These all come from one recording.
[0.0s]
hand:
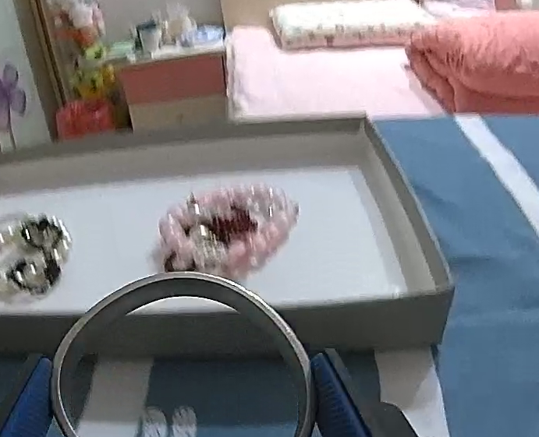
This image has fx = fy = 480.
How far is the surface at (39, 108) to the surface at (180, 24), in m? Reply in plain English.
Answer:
Straight-line distance, the surface at (39, 108) to the surface at (180, 24): 0.77 metres.
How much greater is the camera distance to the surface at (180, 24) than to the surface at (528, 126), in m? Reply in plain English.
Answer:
Seen from the camera, the surface at (180, 24) lies further off than the surface at (528, 126) by about 1.60 metres.
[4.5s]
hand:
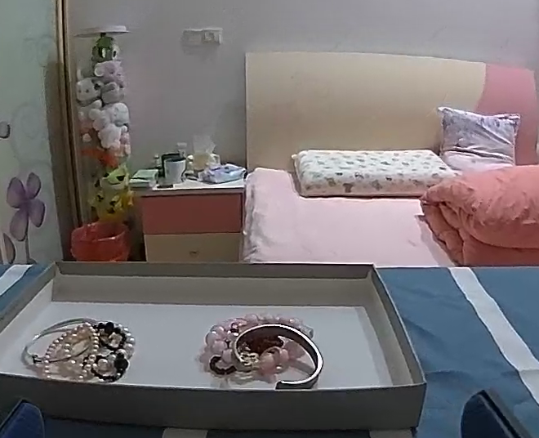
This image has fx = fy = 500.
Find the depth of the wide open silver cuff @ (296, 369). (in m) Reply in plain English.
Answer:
The estimated depth of the wide open silver cuff @ (296, 369) from the camera is 0.37 metres.
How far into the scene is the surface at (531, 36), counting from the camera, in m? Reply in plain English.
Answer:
The surface at (531, 36) has a depth from the camera of 2.30 metres.
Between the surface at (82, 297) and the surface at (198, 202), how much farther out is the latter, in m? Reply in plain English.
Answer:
The surface at (198, 202) is farther from the camera than the surface at (82, 297) by 1.66 metres.
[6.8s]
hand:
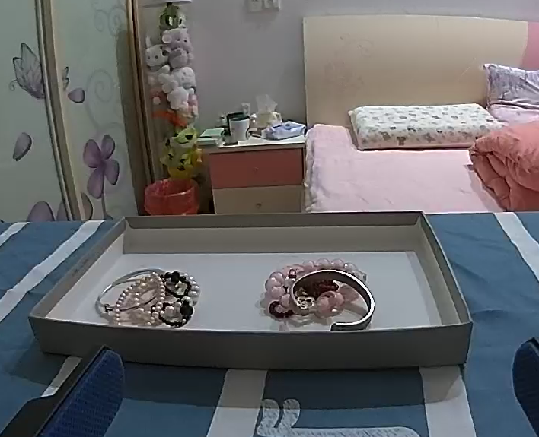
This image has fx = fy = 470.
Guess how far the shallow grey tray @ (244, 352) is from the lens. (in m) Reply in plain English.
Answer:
The shallow grey tray @ (244, 352) has a depth from the camera of 0.31 metres.
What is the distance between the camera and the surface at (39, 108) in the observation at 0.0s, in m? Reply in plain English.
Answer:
The surface at (39, 108) in the observation at 0.0s has a depth from the camera of 2.02 metres.
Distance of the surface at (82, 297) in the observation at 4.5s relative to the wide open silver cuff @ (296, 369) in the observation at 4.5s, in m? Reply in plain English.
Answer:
Taking depth into account, the wide open silver cuff @ (296, 369) in the observation at 4.5s and the surface at (82, 297) in the observation at 4.5s are 0.24 metres apart.
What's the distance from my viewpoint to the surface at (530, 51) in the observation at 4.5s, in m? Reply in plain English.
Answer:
The distance between the lens and the surface at (530, 51) in the observation at 4.5s is 2.32 metres.
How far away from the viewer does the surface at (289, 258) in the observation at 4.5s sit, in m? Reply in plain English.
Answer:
The distance between the lens and the surface at (289, 258) in the observation at 4.5s is 1.41 metres.
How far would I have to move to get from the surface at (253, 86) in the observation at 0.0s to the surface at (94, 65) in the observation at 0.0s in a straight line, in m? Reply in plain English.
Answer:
Measured point to point, the surface at (253, 86) in the observation at 0.0s and the surface at (94, 65) in the observation at 0.0s are 0.92 metres apart.
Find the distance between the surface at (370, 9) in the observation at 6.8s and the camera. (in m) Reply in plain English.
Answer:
The surface at (370, 9) in the observation at 6.8s lies at roughly 2.17 metres from the camera.
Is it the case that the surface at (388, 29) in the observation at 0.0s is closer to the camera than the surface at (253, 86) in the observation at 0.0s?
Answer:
no
